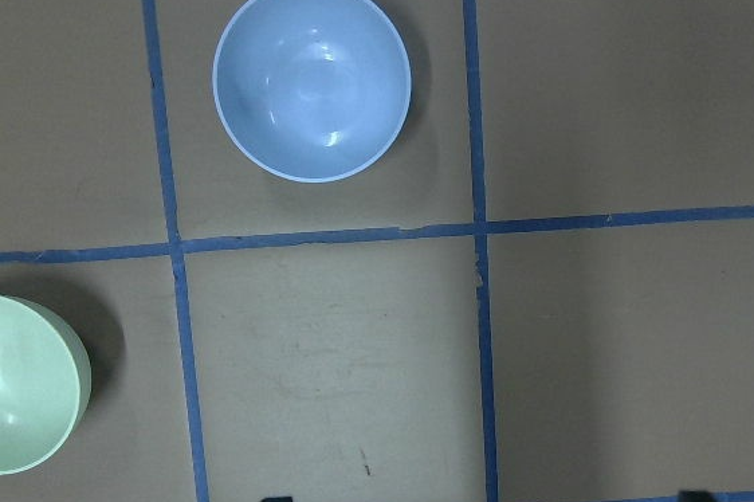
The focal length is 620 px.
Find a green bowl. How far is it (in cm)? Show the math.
Position in the image: (46, 376)
Opposite edges: (45, 309), (45, 458)
Size in pixels = 458 - 309 = 149 px
Actual size ~ 11.2 cm
Depth = focal length * actual size / size in pixels = 620 * 11.2 / 149 = 46.6 cm
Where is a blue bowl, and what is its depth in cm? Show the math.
Position in the image: (311, 77)
Opposite edges: (212, 80), (409, 80)
Size in pixels = 409 - 212 = 197 px
Actual size ~ 13.5 cm
Depth = focal length * actual size / size in pixels = 620 * 13.5 / 197 = 42.5 cm
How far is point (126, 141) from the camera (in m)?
0.48
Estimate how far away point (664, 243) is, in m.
0.49
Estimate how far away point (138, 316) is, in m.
0.50
